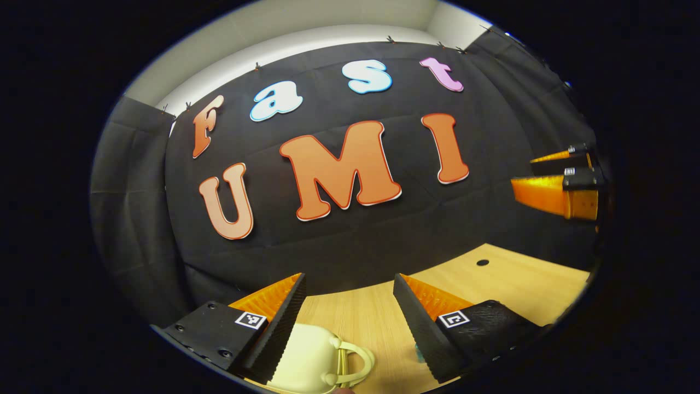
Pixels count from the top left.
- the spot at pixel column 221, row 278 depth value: 647 millimeters
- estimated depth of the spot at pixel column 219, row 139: 595 millimeters
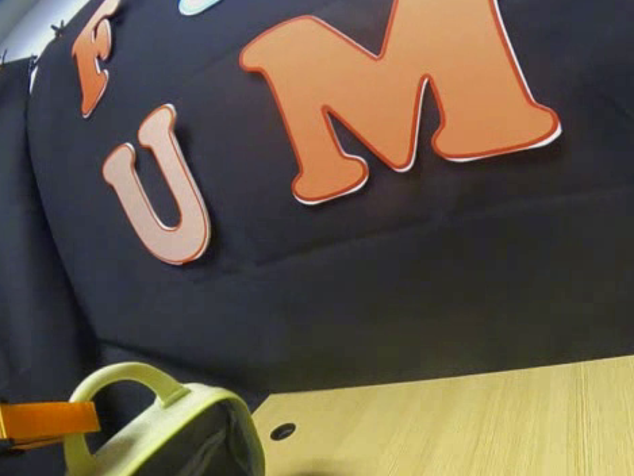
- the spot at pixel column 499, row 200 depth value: 483 millimeters
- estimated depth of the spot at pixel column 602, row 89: 378 millimeters
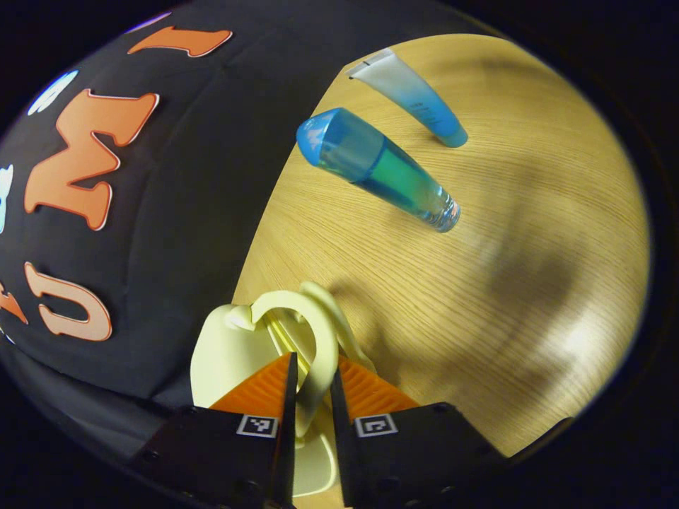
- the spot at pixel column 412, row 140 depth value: 242 millimeters
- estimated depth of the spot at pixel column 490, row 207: 160 millimeters
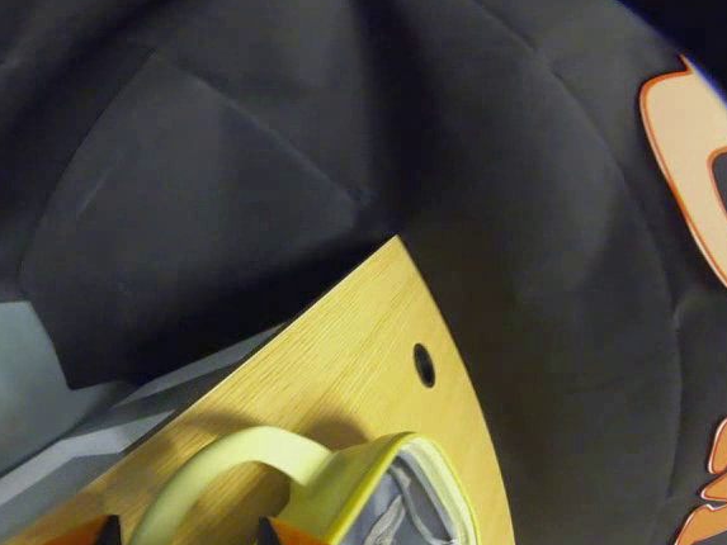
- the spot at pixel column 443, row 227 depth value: 558 millimeters
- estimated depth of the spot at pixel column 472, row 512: 275 millimeters
